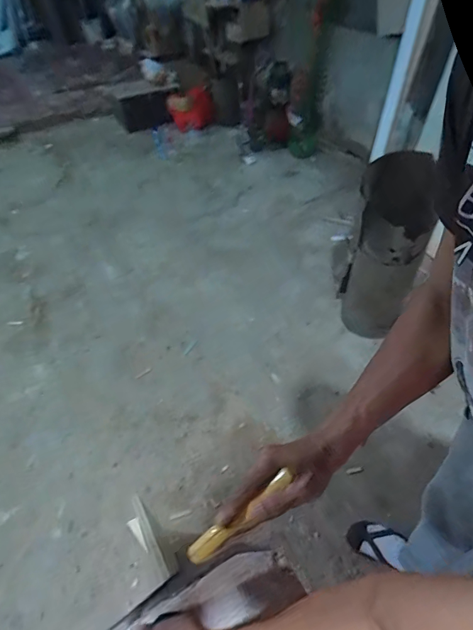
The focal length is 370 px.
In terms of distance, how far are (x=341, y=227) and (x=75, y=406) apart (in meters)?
1.739

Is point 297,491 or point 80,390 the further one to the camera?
point 80,390

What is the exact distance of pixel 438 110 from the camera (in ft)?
6.806

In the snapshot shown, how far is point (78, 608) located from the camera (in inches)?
42.02

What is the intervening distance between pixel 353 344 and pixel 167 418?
0.851 metres

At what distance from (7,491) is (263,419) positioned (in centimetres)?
90.9

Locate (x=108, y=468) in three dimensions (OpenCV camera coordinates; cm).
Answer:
(-45.8, 54.8, 131.9)

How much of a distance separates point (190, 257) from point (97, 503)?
1.347 m

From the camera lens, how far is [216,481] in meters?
1.288

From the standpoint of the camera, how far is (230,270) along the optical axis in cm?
201.6

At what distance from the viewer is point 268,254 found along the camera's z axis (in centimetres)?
210.9

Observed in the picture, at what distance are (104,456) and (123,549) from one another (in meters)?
0.314

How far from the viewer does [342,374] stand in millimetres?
1525

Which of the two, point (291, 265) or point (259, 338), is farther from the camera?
point (291, 265)

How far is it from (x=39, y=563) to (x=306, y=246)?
1.851 m

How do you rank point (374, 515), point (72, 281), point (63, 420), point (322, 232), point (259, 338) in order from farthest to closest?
point (322, 232), point (72, 281), point (259, 338), point (63, 420), point (374, 515)

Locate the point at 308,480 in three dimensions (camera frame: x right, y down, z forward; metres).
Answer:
(0.078, 0.178, 0.397)

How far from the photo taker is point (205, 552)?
0.400 metres

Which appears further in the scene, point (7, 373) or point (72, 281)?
point (72, 281)

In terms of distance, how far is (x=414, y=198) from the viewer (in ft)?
4.097

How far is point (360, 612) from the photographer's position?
0.854 feet

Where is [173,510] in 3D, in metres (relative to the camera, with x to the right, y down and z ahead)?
(-0.209, 0.648, 1.219)

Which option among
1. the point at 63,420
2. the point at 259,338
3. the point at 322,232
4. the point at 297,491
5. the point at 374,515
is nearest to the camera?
the point at 297,491
